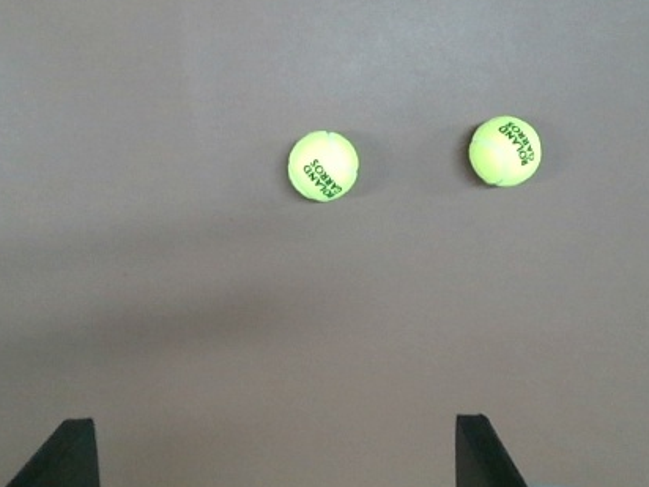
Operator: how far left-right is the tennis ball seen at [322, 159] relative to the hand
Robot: 0.020 m to the right
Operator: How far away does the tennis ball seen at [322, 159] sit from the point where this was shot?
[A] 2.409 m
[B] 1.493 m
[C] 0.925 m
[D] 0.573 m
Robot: [D]
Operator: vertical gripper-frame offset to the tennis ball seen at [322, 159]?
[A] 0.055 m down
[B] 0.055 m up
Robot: [B]
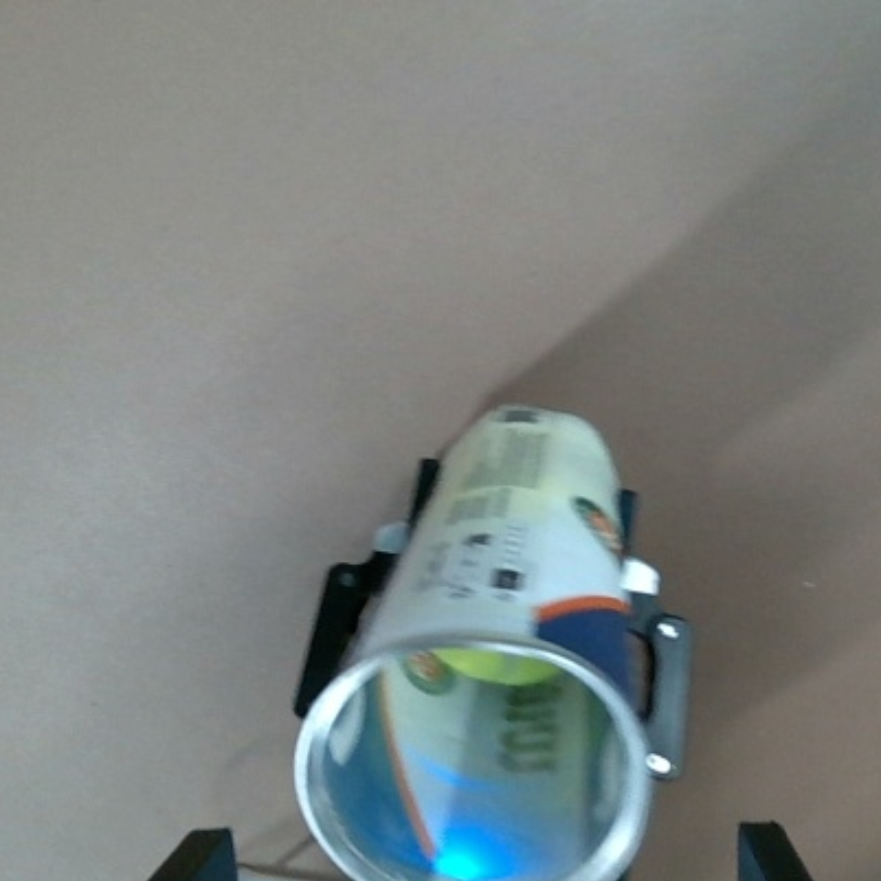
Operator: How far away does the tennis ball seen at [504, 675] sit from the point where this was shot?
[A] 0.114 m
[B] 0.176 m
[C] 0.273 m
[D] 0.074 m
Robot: [C]
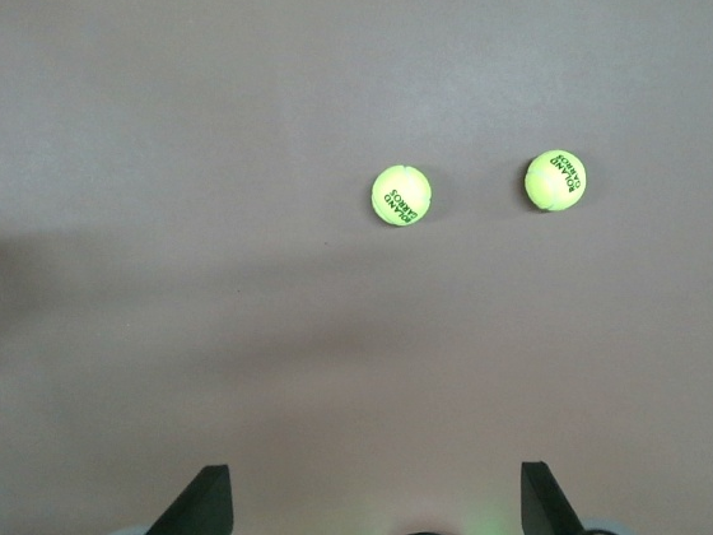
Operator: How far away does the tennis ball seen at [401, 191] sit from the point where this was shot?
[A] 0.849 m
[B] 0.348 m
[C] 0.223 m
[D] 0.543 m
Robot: [D]
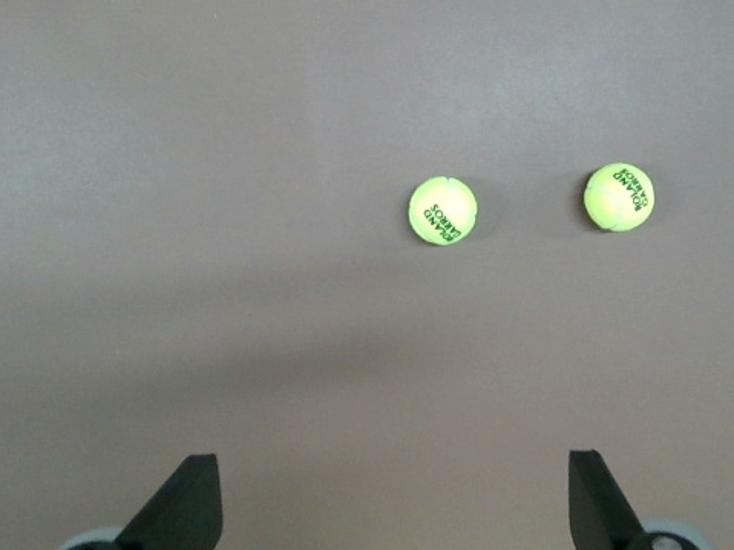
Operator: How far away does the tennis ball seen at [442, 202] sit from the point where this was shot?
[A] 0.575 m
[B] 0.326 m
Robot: [A]
